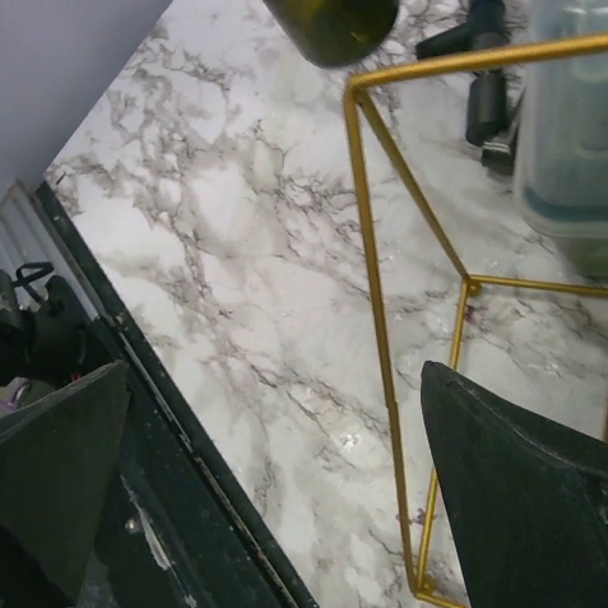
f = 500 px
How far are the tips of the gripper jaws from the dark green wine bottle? ~239 millimetres
